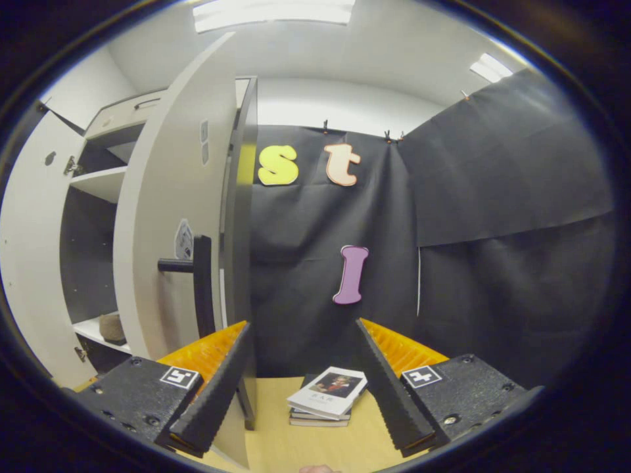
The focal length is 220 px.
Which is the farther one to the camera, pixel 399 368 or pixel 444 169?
pixel 444 169

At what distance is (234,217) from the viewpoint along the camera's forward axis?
335mm

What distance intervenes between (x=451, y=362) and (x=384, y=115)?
4.857ft

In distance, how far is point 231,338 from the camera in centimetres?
11.4

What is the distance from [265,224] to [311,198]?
0.24 meters

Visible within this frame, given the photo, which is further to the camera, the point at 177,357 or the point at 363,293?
the point at 363,293

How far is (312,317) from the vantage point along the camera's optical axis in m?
0.83

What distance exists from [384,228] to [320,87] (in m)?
1.17

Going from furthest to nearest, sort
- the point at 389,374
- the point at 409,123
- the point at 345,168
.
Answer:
the point at 409,123 → the point at 345,168 → the point at 389,374

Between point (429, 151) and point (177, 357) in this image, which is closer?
point (177, 357)

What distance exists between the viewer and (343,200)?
931 mm

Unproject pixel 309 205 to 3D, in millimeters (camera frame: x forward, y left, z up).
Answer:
(897, 26, 149)

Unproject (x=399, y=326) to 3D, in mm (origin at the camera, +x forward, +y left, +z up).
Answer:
(875, -414, -489)

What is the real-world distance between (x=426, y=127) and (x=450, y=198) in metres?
0.44

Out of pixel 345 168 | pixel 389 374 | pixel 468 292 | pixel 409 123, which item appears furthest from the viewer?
pixel 409 123

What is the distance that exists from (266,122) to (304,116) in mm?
218

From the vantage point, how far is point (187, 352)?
0.09 m

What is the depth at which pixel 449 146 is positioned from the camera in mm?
699

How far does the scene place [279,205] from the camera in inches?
34.91

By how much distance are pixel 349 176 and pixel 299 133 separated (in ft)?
1.24

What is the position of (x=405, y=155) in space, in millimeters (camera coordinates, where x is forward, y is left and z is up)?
(988, -492, 497)

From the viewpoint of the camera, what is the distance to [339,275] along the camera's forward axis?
87.0cm

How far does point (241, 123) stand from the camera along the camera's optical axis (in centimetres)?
34.8
